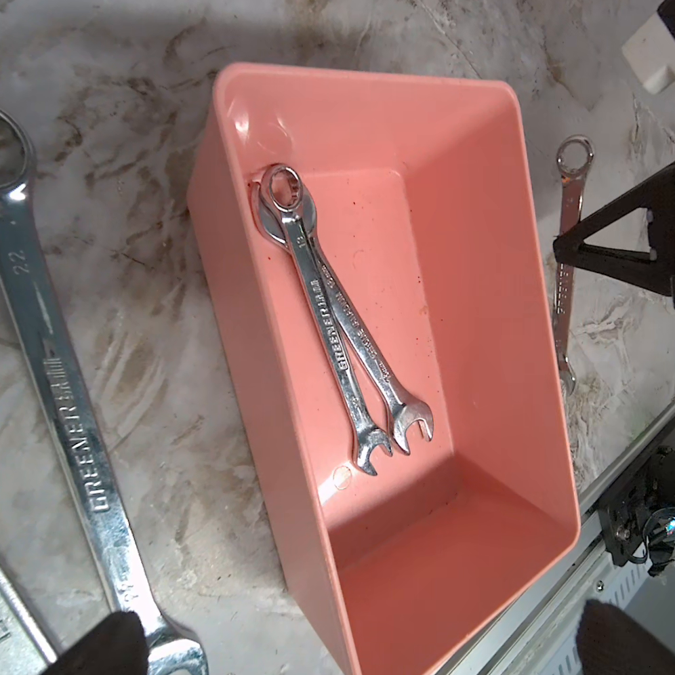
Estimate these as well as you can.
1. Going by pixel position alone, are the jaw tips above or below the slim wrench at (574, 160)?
Below.
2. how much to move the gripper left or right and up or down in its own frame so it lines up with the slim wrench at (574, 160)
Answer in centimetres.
18 centimeters right / 6 centimeters up.
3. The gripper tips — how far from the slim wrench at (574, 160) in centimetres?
Roughly 41 centimeters.
